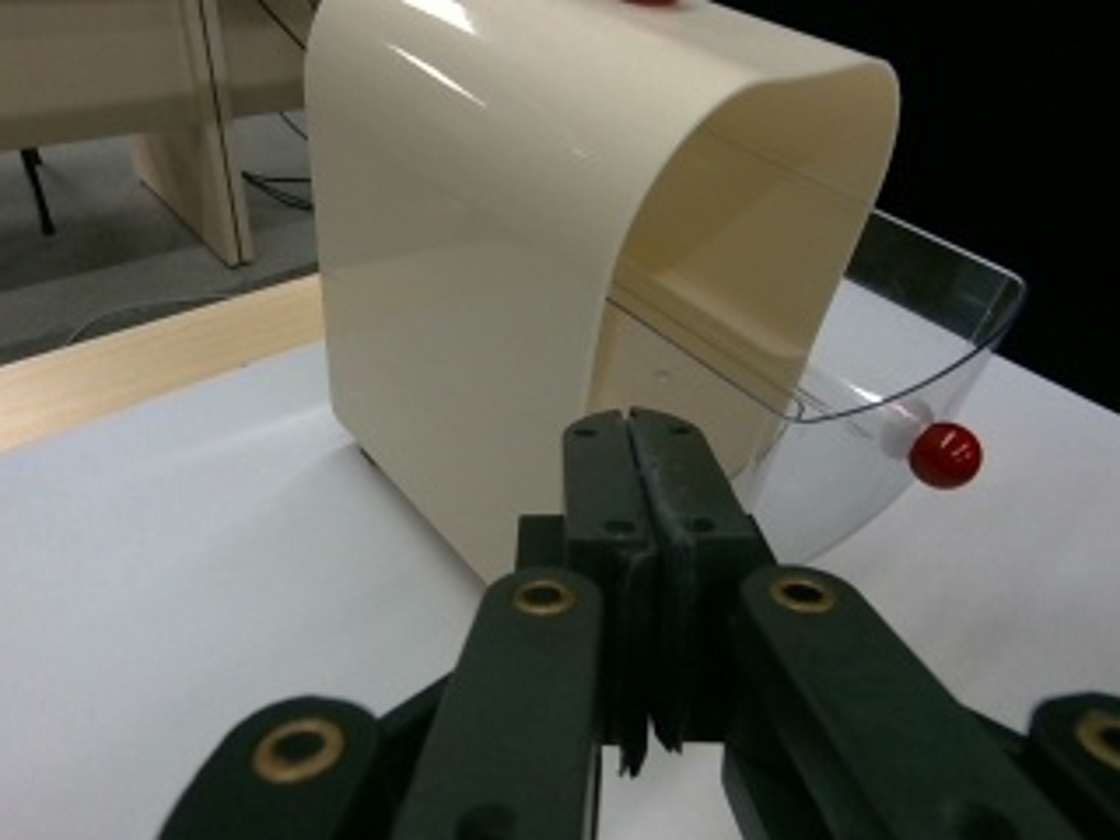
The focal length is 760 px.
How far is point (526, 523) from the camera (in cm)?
9.4
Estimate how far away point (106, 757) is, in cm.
24.8
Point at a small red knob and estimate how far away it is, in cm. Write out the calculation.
Pixel: (946, 446)
Edge pixels: (915, 441), (975, 471)
Size in the image = √((975 - 915)² + (471 - 441)²) = 67 px
True size ≈ 1.6 cm
Depth = focal length · true size / size in the image = 760 · 1.6 / 67 = 18.1 cm
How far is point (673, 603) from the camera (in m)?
0.079
